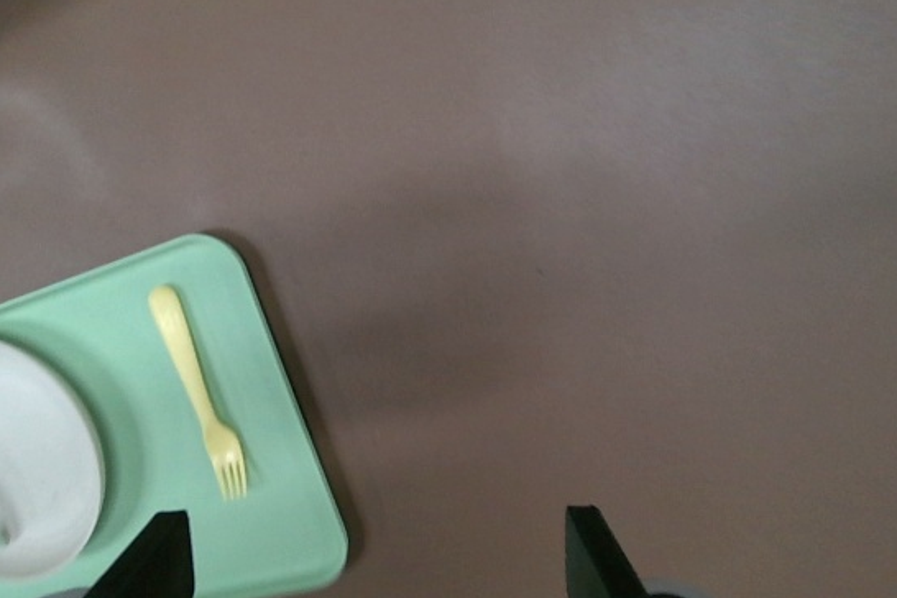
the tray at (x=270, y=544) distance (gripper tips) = 34.3 cm
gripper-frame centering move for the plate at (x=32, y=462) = left 28.7 cm, down 11.4 cm
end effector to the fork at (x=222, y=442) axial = 28.4 cm
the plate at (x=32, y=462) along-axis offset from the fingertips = 31.4 cm
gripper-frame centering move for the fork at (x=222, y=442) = left 12.9 cm, down 8.7 cm
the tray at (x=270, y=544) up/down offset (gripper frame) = down 16.5 cm
